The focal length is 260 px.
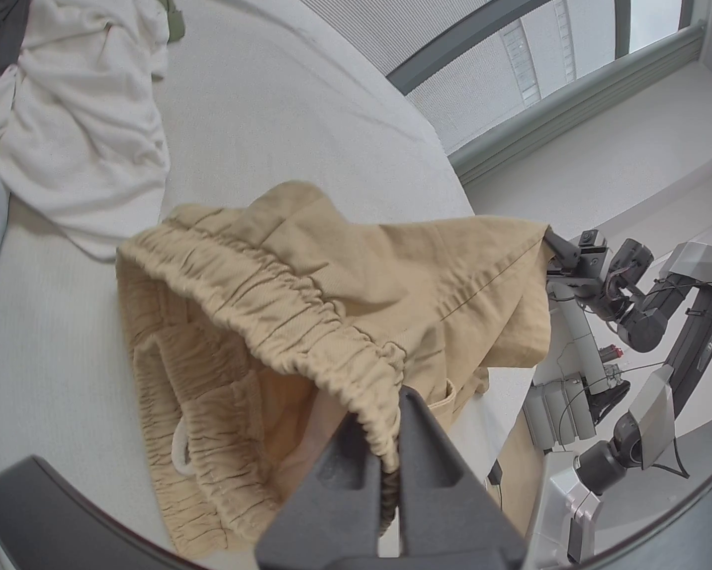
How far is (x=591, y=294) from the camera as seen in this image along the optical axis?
0.918 feet

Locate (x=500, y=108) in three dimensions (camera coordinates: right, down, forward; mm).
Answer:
(945, -1151, 1289)

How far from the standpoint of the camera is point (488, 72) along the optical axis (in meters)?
1.05

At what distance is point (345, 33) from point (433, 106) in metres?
0.68

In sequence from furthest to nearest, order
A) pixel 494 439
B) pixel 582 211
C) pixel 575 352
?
pixel 575 352, pixel 582 211, pixel 494 439

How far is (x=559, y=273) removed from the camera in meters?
0.29

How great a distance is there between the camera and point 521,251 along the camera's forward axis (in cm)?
23.6

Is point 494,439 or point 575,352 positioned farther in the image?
point 575,352

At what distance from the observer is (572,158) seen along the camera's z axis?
136.6 cm

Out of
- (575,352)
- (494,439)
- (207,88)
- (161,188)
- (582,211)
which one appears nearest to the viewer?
(161,188)

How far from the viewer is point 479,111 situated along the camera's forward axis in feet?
4.30

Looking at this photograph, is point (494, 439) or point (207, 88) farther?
point (494, 439)

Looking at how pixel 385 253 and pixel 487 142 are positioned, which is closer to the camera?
pixel 385 253

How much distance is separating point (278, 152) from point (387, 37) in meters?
1.28

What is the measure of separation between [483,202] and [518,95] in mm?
860

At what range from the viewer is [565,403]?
1.68 m

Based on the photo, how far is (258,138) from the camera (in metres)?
0.25

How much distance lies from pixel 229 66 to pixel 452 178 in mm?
980

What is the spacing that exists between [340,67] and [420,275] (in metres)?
0.63

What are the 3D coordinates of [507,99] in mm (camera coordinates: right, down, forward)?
(967, -1182, 1220)

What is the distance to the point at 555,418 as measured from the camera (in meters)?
1.73

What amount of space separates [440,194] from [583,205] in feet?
5.12

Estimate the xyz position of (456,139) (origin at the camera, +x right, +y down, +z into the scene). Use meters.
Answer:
(0.691, -1.008, 1.525)
